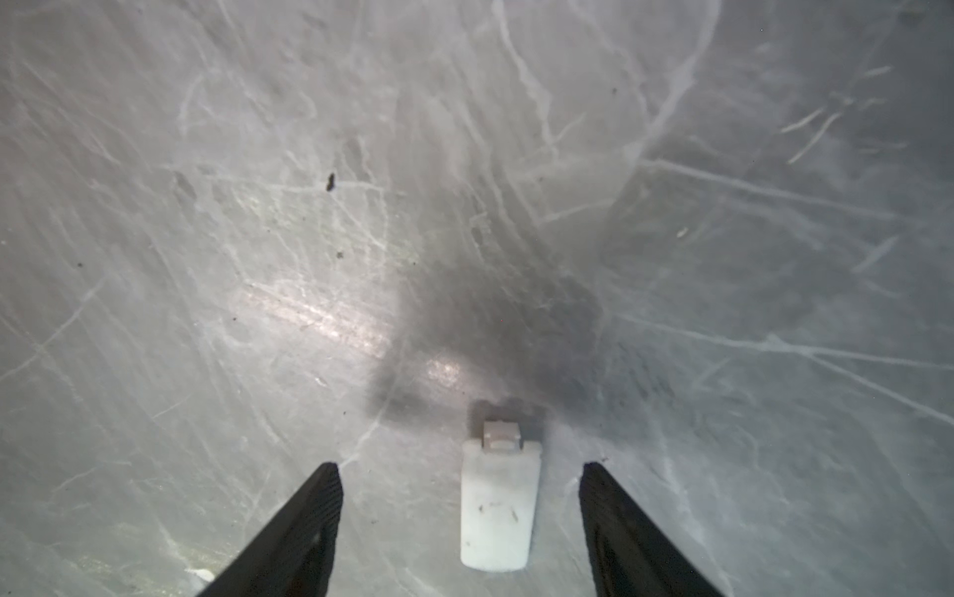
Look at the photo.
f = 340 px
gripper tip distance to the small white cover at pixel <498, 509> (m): 0.028
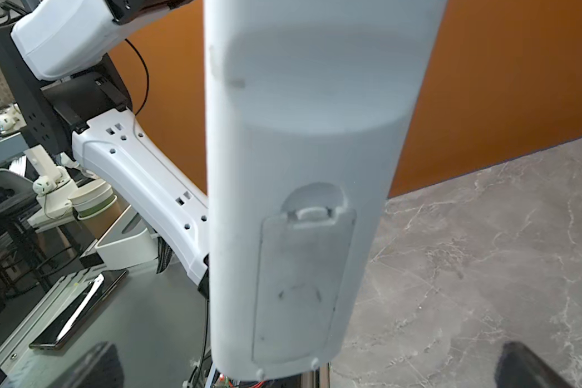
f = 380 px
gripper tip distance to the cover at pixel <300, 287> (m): 0.018
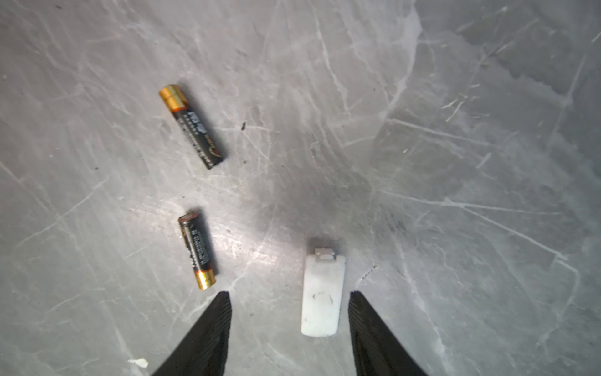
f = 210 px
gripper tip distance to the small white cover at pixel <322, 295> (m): 0.047
